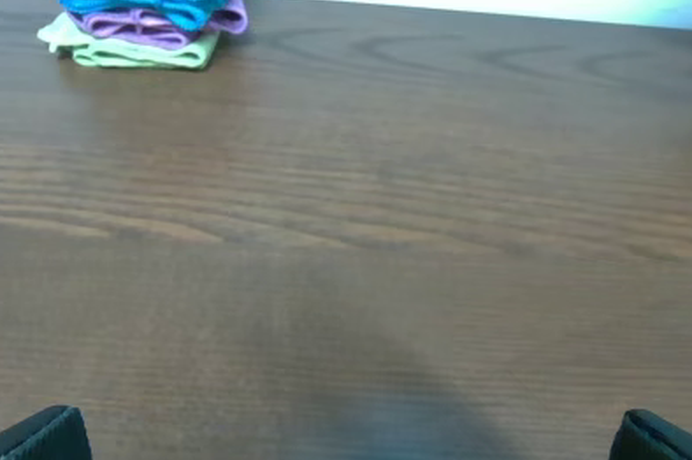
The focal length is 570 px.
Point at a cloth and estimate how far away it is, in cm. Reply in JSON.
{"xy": [116, 53], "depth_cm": 43.7}
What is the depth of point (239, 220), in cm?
33.4
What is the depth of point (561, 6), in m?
0.600
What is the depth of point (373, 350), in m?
0.276
